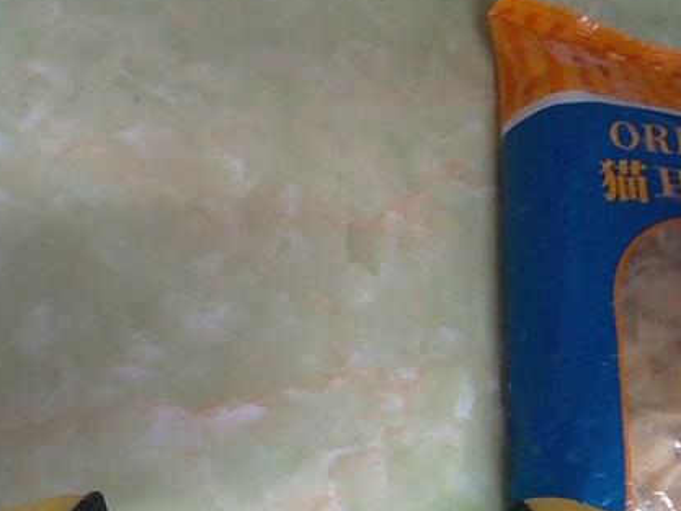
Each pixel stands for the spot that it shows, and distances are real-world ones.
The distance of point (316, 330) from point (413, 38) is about 5.3 inches.
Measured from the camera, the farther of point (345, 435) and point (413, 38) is point (413, 38).
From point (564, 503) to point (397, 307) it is 5.8 inches.
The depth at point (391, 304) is 8.9 inches.
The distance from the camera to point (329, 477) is 7.8 inches.
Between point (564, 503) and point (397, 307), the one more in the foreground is point (564, 503).
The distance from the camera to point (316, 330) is 8.3 inches.
